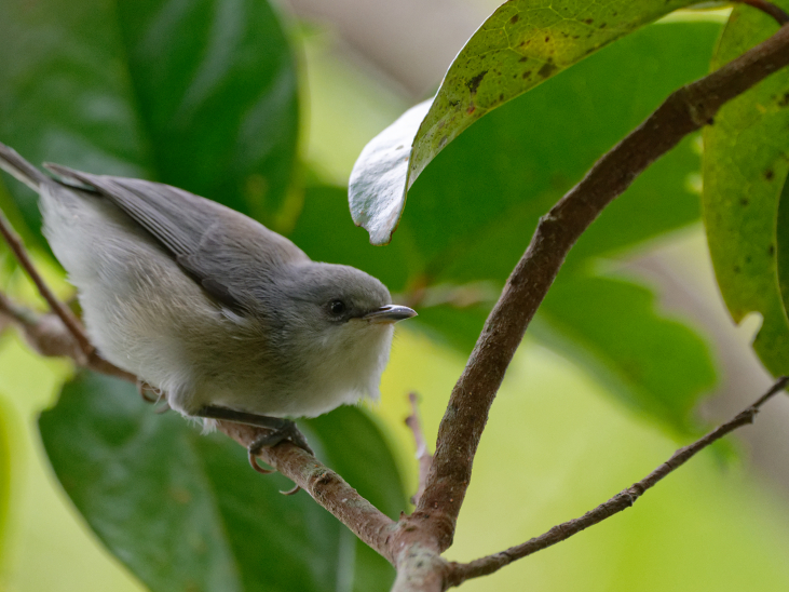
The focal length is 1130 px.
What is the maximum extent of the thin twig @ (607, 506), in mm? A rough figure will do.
72 millimetres
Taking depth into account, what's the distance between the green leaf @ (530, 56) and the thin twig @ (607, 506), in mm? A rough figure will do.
91 millimetres
